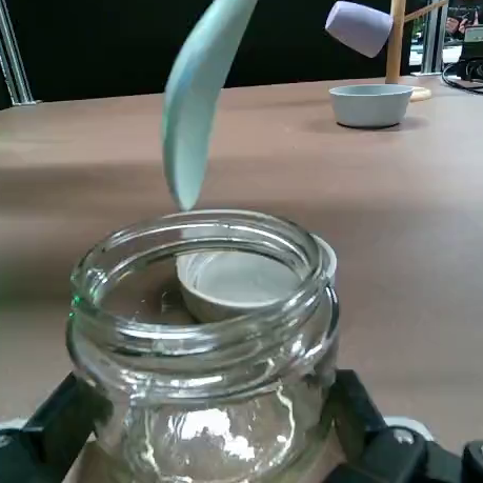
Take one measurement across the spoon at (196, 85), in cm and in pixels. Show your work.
True size ≈ 2.6 cm
Endpoints: (168, 77), (219, 92)
Size in pixels = √((219 − 168)² + (92 − 77)²) = 53 px
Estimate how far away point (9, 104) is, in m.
1.102
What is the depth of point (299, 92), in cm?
96.4
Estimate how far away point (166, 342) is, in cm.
11.4
